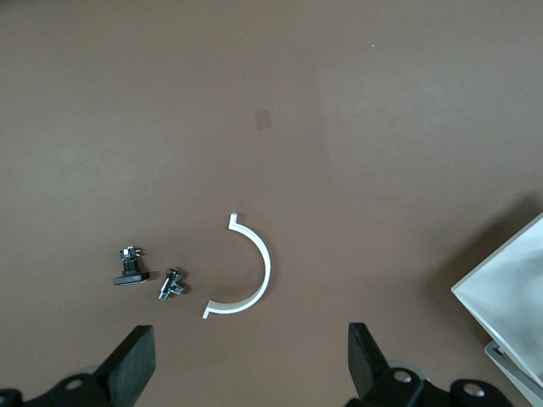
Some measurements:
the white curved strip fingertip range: 0.45 metres
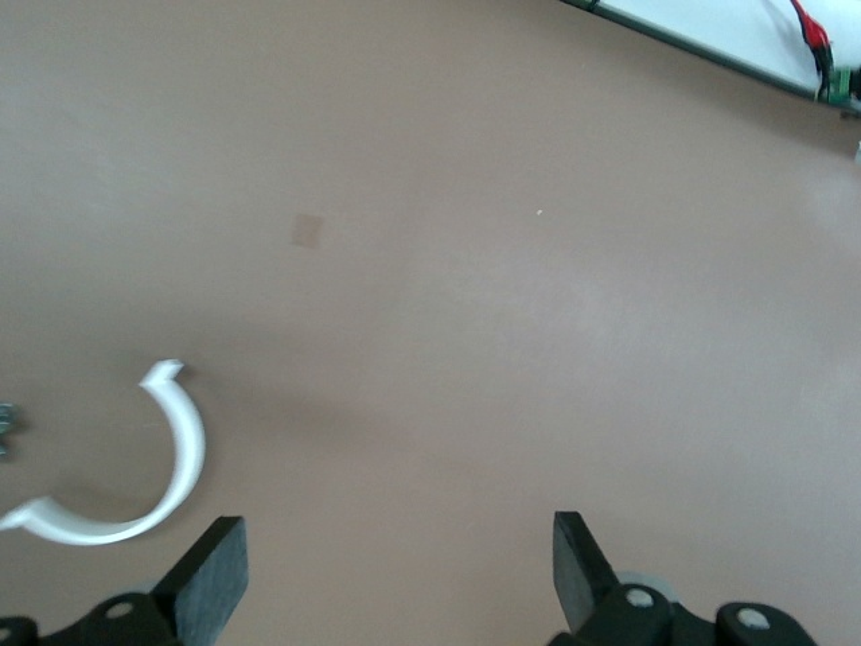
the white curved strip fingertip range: 0.45 metres
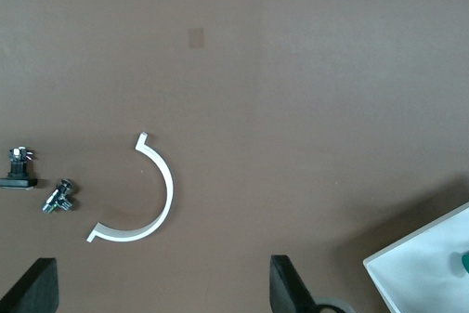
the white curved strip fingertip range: 0.44 metres
